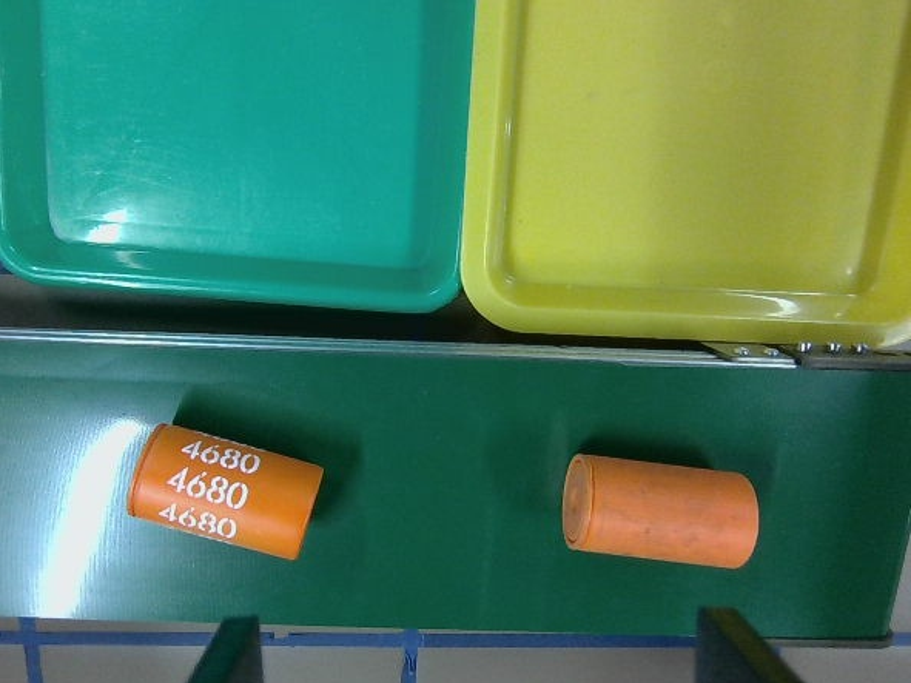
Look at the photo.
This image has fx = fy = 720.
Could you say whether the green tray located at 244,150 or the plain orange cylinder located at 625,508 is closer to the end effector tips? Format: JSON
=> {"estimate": "plain orange cylinder"}
